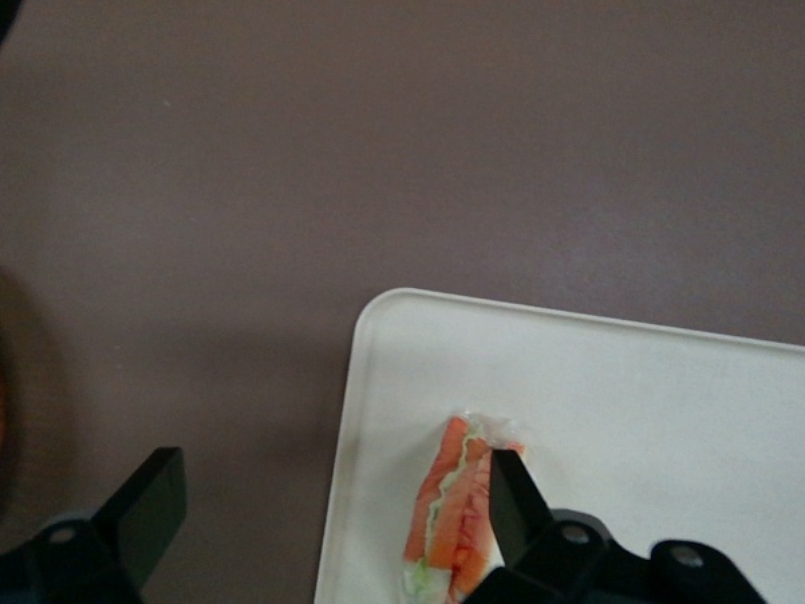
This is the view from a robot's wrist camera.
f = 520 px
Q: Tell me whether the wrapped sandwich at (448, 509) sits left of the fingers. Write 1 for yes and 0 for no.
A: 0
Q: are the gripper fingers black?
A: yes, both gripper fingers are black.
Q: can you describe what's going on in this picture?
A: a black two-fingered gripper is reaching in from the bottom of the view, over a plain brownish-grey surface. one finger overlaps a clear-wrapped sandwich with orange and white layers, which lies on a pale tray. part of a round brown object shows at the left edge.
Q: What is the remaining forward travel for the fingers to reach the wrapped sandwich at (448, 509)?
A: approx. 99 millimetres
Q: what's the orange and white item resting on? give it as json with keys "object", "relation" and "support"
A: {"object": "orange and white item", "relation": "on", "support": "white tray"}
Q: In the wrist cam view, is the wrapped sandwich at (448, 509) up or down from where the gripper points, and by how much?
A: 82 millimetres down
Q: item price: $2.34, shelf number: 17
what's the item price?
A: it's $2.34
